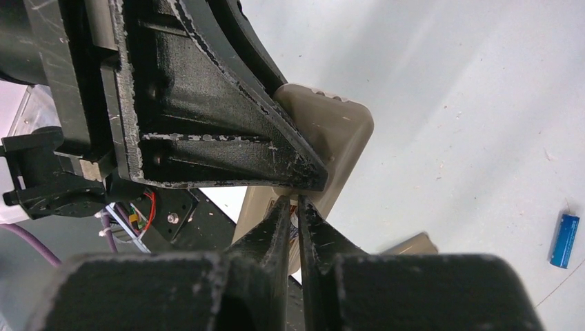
how far apart pixel (272, 145) and pixel (276, 181)
Measure in inches.
Answer:
0.7 inches
How far would I have to move to get from pixel (163, 141) to pixel (321, 238) in a straight line? Measure in inches.
Answer:
3.0 inches
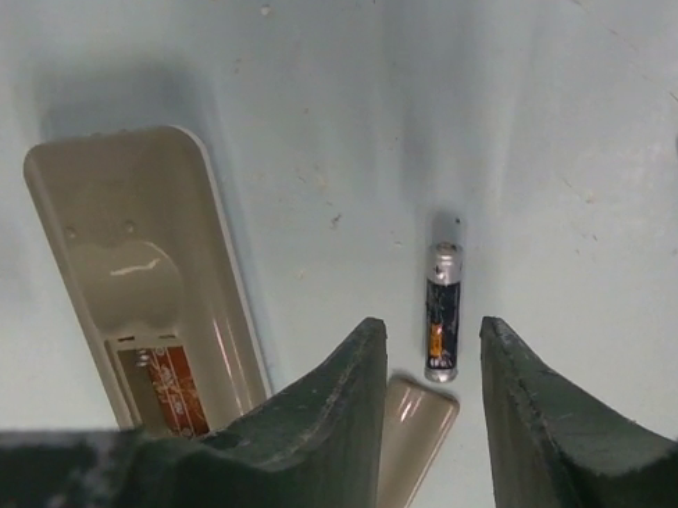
how far apart pixel (634, 128) and pixel (484, 350)
Measure in inches.
Answer:
2.8 inches
How far would I have to move to get from pixel (566, 97) to pixel (25, 90) in a straight line? Measure in inches.
Answer:
5.9 inches
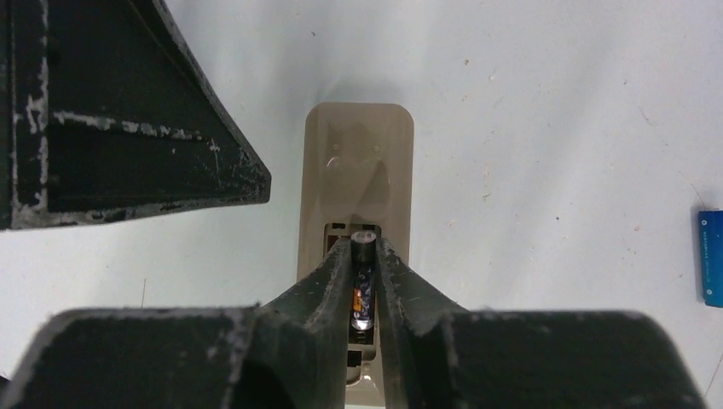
how far apart pixel (238, 65) and pixel (490, 139)
Measure in inches.
Answer:
5.2 inches
How far would I have to move to get from pixel (170, 38) to pixel (167, 258) in a straight line? Measure in inches.
Answer:
4.6 inches
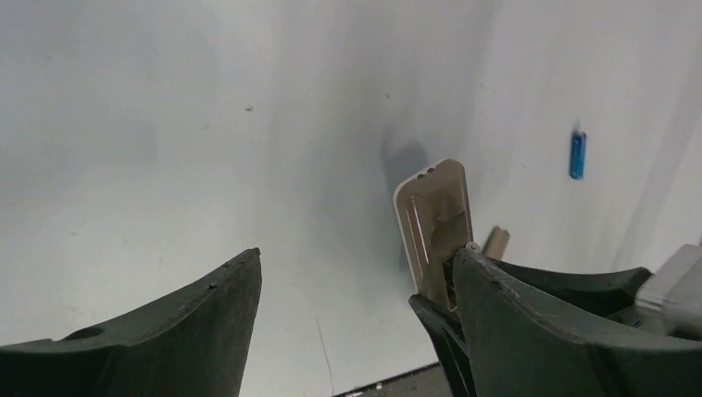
how far apart pixel (412, 317) and pixel (379, 267)
Measure in inches.
Answer:
2.6 inches
How far would I have to move to get from pixel (210, 250) to pixel (314, 325) in a straight line? Measure in inches.
Answer:
3.6 inches
